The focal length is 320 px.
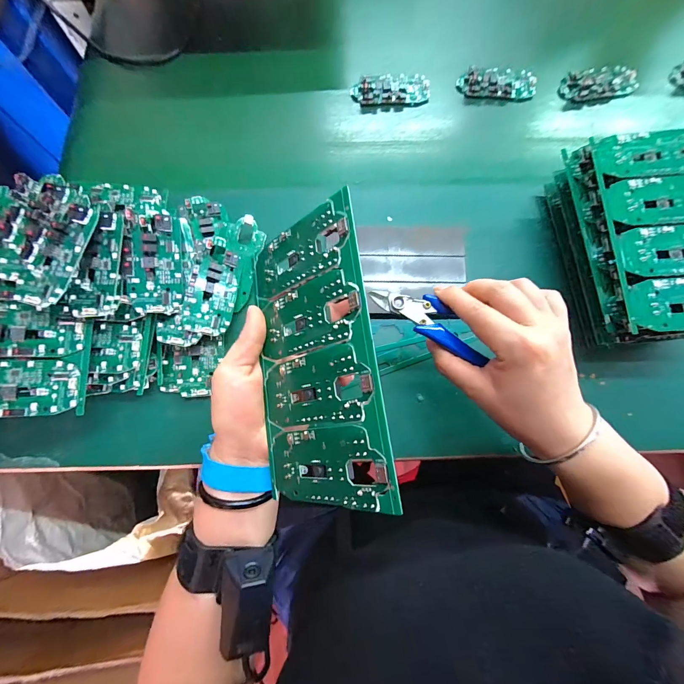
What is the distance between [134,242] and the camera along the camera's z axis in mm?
289

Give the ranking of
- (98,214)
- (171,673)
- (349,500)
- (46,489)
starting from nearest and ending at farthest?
(349,500) < (171,673) < (98,214) < (46,489)

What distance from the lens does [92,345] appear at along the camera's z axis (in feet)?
0.947

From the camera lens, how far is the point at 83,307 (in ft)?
0.900

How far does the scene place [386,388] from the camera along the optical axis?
0.333m

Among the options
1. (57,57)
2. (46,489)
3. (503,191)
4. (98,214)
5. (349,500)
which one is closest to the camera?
(349,500)

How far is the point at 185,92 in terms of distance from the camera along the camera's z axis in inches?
20.80

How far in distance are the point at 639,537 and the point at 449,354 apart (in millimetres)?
192

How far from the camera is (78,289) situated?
0.276 metres

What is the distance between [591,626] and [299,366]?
21.0 centimetres

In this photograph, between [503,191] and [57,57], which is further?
[57,57]

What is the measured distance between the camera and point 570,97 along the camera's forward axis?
407mm

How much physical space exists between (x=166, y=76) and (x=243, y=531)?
0.651 metres

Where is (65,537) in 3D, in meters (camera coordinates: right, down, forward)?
(-0.395, 0.280, 0.465)

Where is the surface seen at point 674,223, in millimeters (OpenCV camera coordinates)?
(289, -103, 282)

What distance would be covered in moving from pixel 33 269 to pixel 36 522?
39.8cm

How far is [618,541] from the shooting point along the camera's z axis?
0.257 m

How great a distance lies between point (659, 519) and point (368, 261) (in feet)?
1.024

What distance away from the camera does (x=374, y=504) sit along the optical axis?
17.6 cm

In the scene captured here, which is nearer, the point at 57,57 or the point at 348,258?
the point at 348,258

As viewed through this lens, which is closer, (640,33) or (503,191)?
(503,191)

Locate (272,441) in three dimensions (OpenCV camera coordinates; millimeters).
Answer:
(-51, 73, 238)

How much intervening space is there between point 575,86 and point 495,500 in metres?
0.516
